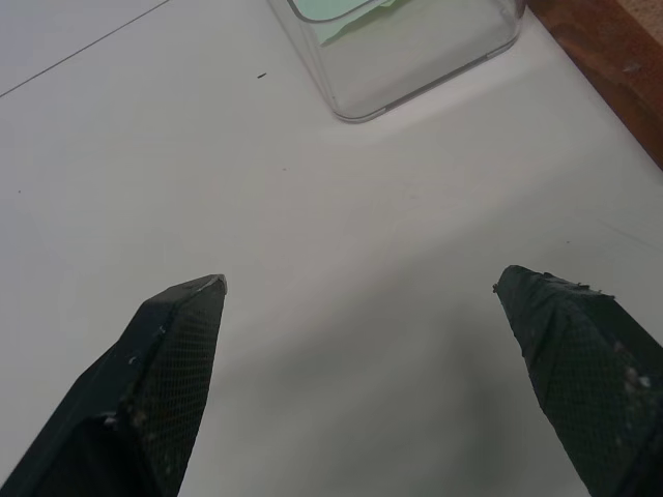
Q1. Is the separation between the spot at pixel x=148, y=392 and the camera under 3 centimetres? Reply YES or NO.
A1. NO.

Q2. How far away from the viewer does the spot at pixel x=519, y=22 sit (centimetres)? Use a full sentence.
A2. The range from the camera to the spot at pixel x=519, y=22 is 18.5 centimetres.

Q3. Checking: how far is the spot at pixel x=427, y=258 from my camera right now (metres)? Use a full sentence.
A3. Relative to the camera, the spot at pixel x=427, y=258 sits at a depth of 0.153 metres.

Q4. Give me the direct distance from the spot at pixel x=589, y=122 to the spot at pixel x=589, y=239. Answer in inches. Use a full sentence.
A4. The 3D distance between the spot at pixel x=589, y=122 and the spot at pixel x=589, y=239 comes to 2.1 inches.

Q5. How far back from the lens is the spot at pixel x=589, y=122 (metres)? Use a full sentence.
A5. The distance from the camera to the spot at pixel x=589, y=122 is 0.162 metres.

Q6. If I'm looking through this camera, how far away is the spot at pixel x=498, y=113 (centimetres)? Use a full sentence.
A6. In this image, the depth of the spot at pixel x=498, y=113 is roughly 17.1 centimetres.

